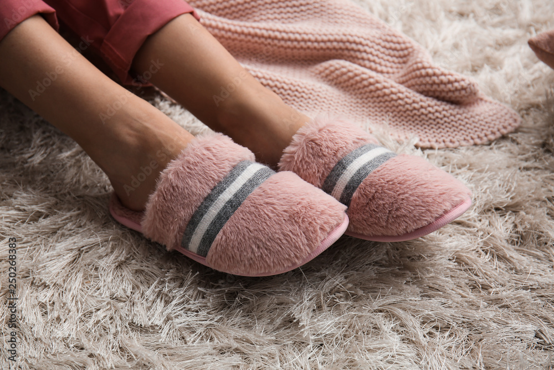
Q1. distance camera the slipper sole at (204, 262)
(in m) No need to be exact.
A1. About 0.51m.

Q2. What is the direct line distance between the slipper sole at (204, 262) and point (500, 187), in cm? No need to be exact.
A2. About 36cm.

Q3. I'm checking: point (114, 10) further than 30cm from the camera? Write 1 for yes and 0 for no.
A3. 1

